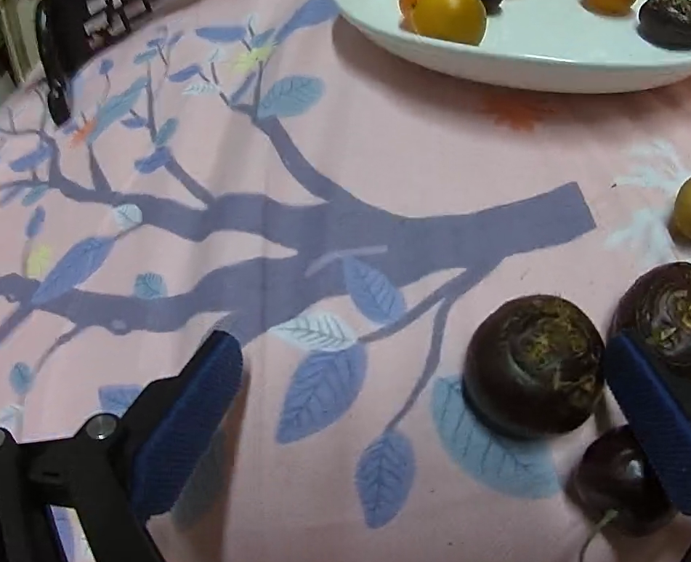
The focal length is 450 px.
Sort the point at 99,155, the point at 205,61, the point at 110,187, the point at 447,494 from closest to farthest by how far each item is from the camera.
the point at 447,494 → the point at 110,187 → the point at 99,155 → the point at 205,61

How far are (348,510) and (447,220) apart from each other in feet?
0.34

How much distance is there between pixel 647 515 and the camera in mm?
78

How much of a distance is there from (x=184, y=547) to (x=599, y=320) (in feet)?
0.49

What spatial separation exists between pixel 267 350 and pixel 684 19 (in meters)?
0.27

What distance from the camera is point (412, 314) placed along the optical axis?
142mm

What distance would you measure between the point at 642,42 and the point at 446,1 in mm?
124

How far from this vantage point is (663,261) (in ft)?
0.42

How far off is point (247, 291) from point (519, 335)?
0.09 metres

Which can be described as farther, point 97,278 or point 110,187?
point 110,187

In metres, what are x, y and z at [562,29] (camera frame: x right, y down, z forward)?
(0.122, -0.143, 0.205)

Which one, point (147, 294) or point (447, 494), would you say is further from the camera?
point (147, 294)

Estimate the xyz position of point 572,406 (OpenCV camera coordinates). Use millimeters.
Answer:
(56, 34, 100)

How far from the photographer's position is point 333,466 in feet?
0.40

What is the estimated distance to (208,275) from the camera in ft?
0.55

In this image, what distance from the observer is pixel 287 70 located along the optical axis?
0.23 m

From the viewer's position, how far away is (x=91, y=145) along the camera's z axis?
0.25m

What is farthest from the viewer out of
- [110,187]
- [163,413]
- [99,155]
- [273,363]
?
[99,155]

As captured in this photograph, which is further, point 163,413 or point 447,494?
point 447,494

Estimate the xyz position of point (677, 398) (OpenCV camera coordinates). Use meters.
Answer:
(0.066, 0.028, 0.071)

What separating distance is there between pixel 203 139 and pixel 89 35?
0.24m

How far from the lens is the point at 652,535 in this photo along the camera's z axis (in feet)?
0.28

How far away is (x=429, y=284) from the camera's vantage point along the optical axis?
0.15 m
